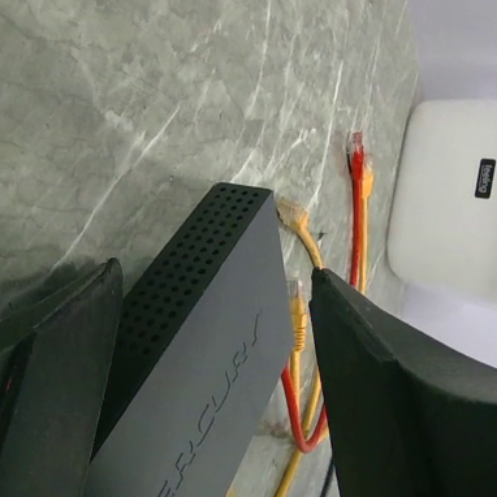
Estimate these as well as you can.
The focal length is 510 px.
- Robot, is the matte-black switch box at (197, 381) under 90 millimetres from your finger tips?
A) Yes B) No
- A) Yes
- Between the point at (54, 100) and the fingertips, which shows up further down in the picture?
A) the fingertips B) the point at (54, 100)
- A) the fingertips
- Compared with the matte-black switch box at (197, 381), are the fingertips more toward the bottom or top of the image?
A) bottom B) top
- B) top
